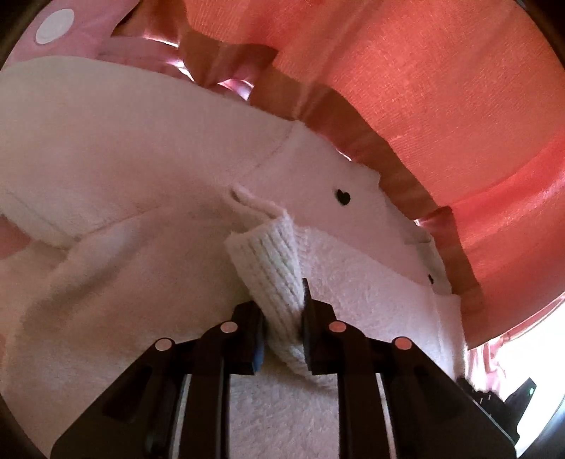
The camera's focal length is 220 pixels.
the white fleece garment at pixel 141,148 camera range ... 11cm.
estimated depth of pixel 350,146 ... 24cm.
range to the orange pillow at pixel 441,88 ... 13cm.
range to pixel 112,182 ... 10cm.
